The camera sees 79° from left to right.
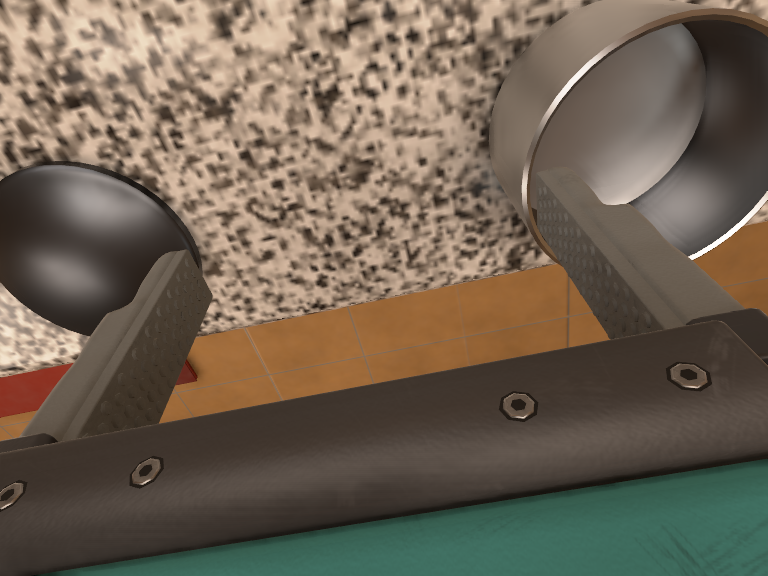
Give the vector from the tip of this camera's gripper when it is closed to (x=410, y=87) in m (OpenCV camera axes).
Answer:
(0.020, -0.087, 0.088)

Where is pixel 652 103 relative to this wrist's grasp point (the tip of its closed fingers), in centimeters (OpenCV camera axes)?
(14.8, -8.1, 9.4)

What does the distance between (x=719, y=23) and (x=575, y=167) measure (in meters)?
0.09

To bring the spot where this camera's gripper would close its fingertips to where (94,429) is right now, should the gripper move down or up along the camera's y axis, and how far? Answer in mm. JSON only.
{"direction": "down", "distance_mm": 45}

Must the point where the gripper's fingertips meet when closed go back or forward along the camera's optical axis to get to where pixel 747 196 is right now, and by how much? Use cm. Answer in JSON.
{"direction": "forward", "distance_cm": 6.4}

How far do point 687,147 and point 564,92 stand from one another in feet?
0.41

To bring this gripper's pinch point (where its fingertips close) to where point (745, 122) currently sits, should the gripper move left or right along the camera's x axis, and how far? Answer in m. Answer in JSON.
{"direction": "right", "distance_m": 0.175}

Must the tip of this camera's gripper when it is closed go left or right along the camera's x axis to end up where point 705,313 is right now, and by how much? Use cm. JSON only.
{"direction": "right", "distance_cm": 6.2}

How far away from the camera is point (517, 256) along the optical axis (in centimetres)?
30.2

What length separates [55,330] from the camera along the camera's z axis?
32.0cm

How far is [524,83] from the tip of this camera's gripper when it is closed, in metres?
0.12

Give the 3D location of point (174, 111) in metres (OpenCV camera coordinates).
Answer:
(-0.108, -0.091, 0.242)

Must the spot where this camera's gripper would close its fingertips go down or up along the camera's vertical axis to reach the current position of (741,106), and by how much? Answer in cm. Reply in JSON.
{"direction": "up", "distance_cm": 6.9}

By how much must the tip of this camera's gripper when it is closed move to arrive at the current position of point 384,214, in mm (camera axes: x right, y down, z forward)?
(7, -28, 129)

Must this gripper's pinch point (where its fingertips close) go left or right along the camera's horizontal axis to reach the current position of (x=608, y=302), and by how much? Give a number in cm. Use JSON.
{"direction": "right", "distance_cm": 5.7}

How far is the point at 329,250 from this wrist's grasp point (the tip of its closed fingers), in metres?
0.14

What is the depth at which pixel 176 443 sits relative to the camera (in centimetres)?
6.7

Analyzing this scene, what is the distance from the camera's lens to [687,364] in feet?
0.19

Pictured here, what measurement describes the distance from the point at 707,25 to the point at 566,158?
0.267 feet

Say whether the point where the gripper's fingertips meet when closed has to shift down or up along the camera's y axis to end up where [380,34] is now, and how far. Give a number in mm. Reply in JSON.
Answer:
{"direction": "up", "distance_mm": 106}
